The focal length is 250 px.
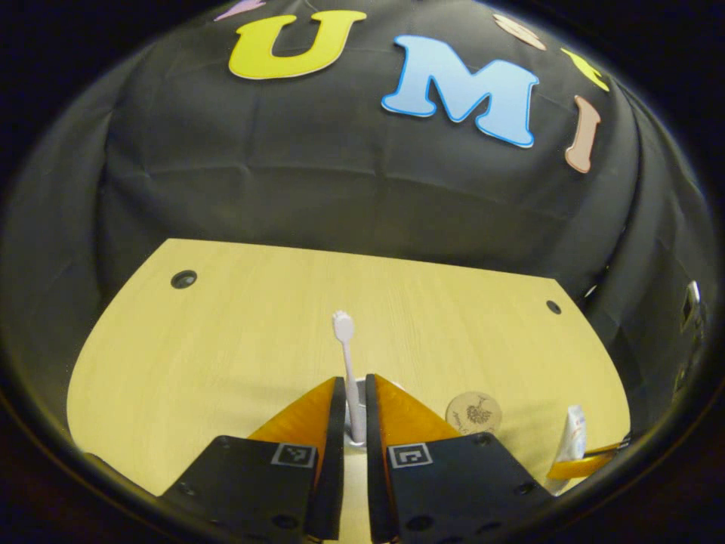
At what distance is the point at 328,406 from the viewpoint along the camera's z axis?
4.21 inches

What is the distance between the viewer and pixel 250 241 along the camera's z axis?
2.003ft

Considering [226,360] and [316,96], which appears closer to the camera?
[226,360]

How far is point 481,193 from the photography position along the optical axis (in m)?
0.571

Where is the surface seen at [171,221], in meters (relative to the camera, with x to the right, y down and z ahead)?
(-0.577, -0.177, 0.544)

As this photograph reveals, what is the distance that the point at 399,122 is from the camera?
46.6 centimetres

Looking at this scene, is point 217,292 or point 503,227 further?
point 503,227

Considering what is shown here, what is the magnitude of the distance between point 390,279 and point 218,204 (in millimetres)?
503

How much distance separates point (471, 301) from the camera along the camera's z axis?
47.7cm

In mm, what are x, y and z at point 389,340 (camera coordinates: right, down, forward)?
(44, 125, 371)

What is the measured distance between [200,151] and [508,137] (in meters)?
0.843

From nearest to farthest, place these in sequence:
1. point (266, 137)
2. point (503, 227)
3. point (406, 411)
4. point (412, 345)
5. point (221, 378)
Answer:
point (406, 411) → point (221, 378) → point (412, 345) → point (266, 137) → point (503, 227)

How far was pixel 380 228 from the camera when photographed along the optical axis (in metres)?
0.614

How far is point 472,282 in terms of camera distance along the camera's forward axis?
538 mm

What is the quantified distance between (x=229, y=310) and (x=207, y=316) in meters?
0.043

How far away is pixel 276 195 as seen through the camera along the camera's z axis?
55.0 centimetres

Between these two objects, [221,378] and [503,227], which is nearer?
[221,378]

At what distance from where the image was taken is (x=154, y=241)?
56.4 centimetres

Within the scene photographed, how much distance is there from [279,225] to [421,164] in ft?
1.337

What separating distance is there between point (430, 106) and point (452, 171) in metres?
0.205

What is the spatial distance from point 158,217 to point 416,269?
0.779 m

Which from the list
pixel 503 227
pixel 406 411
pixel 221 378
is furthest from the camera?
pixel 503 227

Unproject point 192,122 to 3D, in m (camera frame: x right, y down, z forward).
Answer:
(-0.451, -0.463, 0.395)
